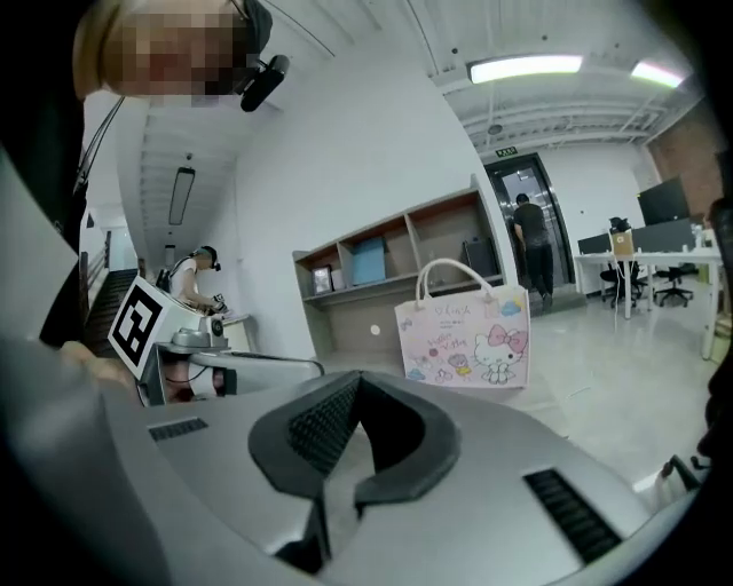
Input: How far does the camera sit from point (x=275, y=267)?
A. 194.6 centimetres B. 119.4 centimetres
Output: B. 119.4 centimetres
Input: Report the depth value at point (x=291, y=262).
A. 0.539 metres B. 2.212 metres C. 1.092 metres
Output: C. 1.092 metres
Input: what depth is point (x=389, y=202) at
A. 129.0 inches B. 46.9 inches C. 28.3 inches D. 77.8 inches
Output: C. 28.3 inches
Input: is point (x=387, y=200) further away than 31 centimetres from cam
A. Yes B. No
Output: A. Yes
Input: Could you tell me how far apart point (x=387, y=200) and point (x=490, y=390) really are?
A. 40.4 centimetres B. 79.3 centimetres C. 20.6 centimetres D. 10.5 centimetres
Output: B. 79.3 centimetres
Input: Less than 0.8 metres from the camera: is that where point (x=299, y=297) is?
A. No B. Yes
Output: A. No
